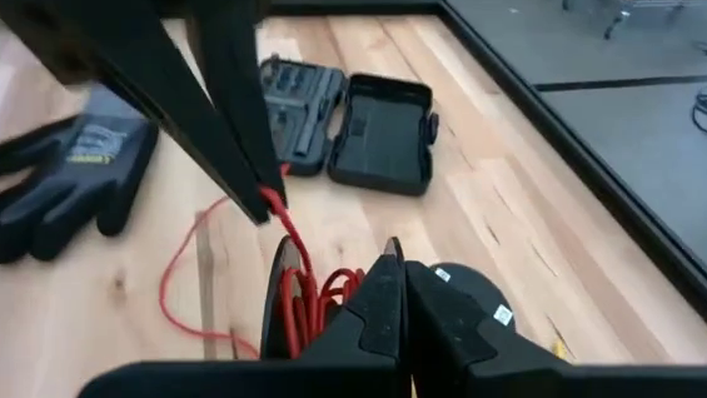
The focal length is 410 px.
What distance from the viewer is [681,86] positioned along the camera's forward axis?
2232 mm

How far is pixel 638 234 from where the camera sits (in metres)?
0.34

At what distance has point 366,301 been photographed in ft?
0.26

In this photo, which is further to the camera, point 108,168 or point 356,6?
point 356,6

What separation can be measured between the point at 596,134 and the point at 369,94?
5.827ft

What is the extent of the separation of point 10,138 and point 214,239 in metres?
0.21

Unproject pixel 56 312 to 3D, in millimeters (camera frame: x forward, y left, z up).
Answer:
(254, 185, -71)

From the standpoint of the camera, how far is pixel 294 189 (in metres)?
0.35

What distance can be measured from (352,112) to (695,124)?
2347 millimetres

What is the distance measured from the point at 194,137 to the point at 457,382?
8.5cm

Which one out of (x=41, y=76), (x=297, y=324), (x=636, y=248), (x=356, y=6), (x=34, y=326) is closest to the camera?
(x=297, y=324)

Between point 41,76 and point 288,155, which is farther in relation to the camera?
point 41,76

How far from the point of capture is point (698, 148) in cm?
184.9

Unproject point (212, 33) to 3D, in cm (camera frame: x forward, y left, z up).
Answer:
(10.8, 3.7, 4.4)

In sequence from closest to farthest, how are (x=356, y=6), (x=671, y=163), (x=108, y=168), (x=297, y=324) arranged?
(x=297, y=324)
(x=108, y=168)
(x=356, y=6)
(x=671, y=163)

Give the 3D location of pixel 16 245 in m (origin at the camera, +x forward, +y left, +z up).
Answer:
(0.269, 0.222, -0.031)

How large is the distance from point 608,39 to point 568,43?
13.56 inches

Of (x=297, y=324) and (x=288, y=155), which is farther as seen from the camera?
(x=288, y=155)

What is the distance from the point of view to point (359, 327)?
0.07m

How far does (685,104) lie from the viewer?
210.9 centimetres

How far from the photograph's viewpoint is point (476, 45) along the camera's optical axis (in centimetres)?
53.9

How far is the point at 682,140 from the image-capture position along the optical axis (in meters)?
1.87

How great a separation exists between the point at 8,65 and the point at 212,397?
530mm
